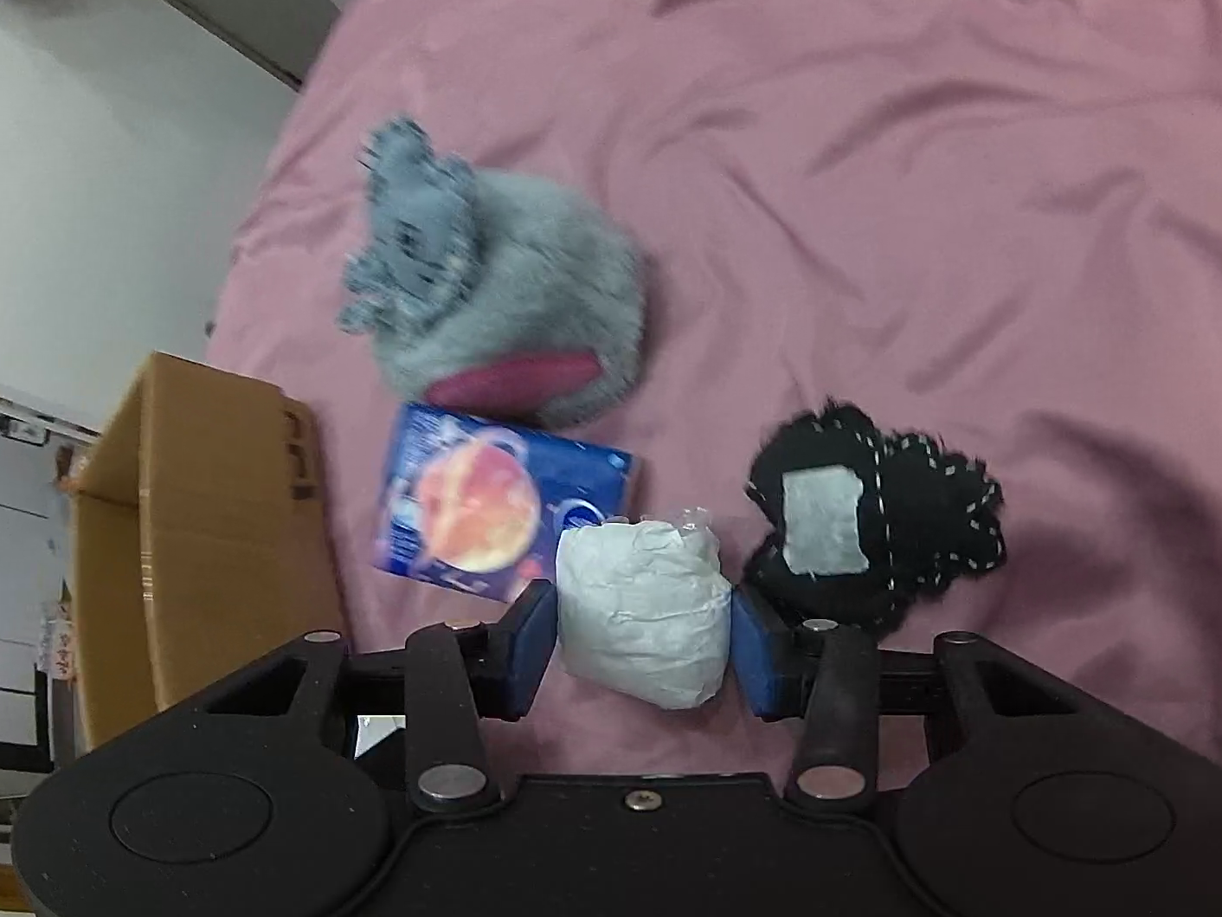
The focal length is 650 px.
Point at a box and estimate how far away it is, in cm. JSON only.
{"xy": [479, 504], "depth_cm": 16.9}
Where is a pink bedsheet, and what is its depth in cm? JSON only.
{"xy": [964, 152], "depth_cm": 15.2}
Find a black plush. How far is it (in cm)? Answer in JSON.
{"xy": [926, 512], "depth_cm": 12.2}
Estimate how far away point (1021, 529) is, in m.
0.125
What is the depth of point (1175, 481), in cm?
10.4
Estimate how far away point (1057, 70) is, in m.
0.143
